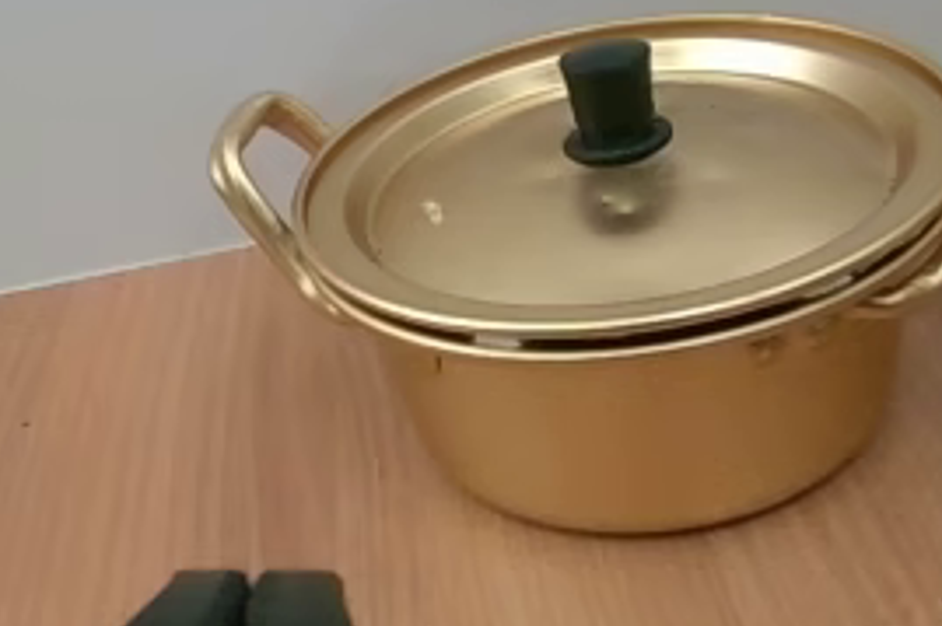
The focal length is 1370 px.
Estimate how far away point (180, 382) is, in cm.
43.3
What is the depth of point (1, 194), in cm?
48.9
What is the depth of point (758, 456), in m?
0.312
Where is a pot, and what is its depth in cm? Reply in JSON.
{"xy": [632, 253], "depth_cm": 30.4}
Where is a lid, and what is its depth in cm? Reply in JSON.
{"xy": [684, 169], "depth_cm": 32.9}
